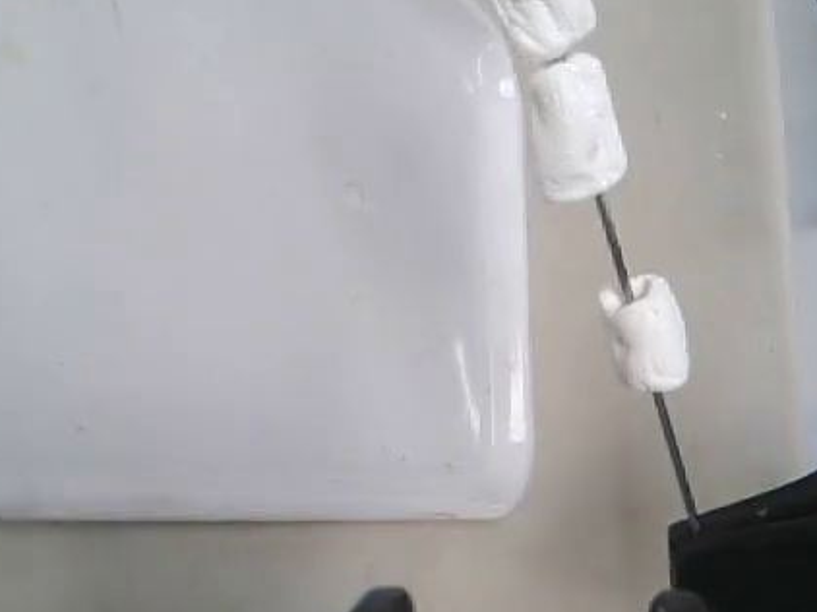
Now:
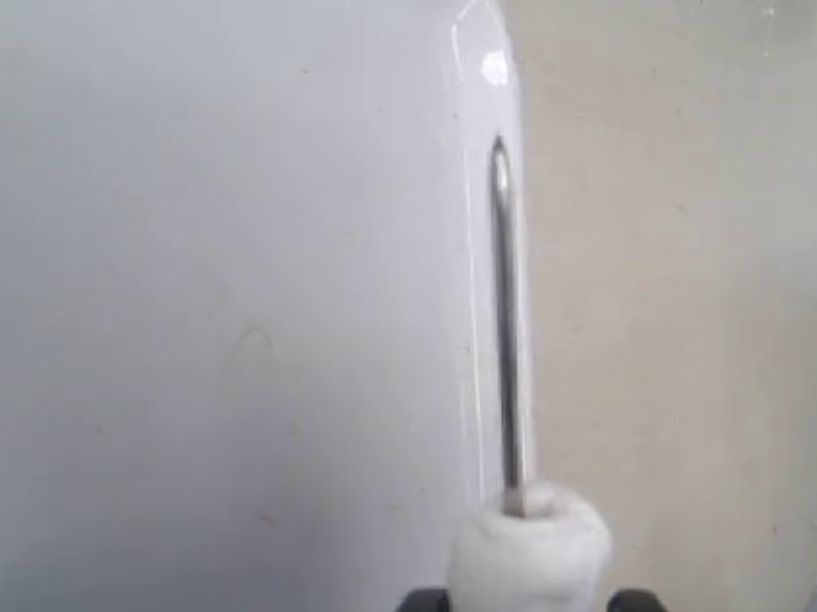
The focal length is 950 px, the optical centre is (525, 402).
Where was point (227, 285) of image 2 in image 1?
[338, 147]
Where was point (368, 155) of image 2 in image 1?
[423, 112]
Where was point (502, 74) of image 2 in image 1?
[511, 94]
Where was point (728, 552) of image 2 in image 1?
hidden
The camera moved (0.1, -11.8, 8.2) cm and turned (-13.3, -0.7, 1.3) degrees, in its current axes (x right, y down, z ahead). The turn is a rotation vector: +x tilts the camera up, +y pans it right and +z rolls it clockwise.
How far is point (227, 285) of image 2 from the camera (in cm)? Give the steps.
Match in image 1: (338, 147)
Lens distortion: small
With the camera's turn undone = (338, 147) rotated by (13.3, 0.7, -1.3) degrees = (324, -104)
Parallax in y = -104 - 285 = -389 px
Pixels from centre = -104 - 402 = -506 px
Depth = (focal length * move down - pixels from centre * move ahead) / parallax = (950 * (-11.8) - (-506) * 8.2) / (-389) = (-11210 - (-4149.2)) / (-389) = -7060.8 / (-389) = 18.2 cm
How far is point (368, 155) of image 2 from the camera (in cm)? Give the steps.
Match in image 1: (423, 112)
Lens distortion: small
With the camera's turn undone = (423, 112) rotated by (13.3, 0.7, -1.3) degrees = (415, -149)
Parallax in y = -149 - 155 = -304 px
Pixels from centre = -149 - 402 = -551 px
Depth = (focal length * move down - pixels from centre * move ahead) / parallax = (950 * (-11.8) - (-551) * 8.2) / (-304) = (-11210 - (-4518.2)) / (-304) = -6691.8 / (-304) = 22.0 cm
